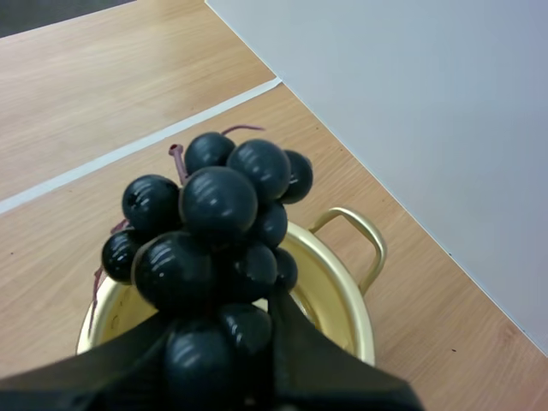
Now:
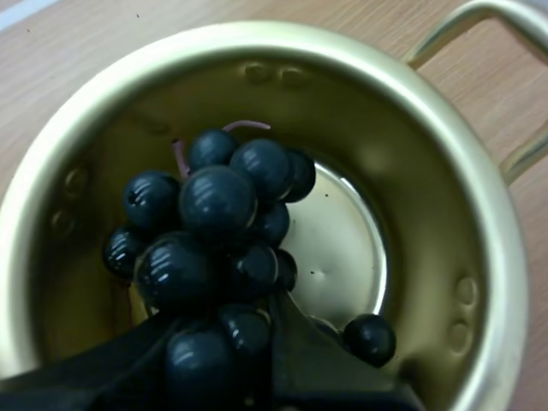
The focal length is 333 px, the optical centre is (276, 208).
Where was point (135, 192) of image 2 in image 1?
on the gripper
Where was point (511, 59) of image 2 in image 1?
[381, 208]
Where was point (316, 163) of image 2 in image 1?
hidden
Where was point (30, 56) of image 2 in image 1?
[70, 207]
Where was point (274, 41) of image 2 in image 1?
hidden
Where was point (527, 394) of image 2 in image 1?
out of view
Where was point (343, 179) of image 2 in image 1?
hidden
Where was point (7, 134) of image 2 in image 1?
[48, 263]
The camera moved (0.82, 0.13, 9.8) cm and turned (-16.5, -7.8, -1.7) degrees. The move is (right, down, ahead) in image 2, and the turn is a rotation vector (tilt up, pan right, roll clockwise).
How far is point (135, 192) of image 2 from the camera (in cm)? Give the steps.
Same point in image 1: it moves with the camera, so can't triangulate
Estimated depth ≈ 10.3 cm
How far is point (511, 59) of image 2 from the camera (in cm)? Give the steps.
Same point in image 1: (381, 208)
Lens distortion: small
With the camera's turn undone = (381, 208) rotated by (16.5, 7.8, 1.7) degrees = (441, 111)
Disparity in x = 441 - 511 = -70 px
Pixels from centre = 441 - 276 = 165 px
Depth = (focal length * move right - pixels from centre * move ahead) / disparity = (333 * 0.82 - 165 * 9.8) / (-70) = (273.06 - 1617) / (-70) = -1343.94 / (-70) = 19.2 cm
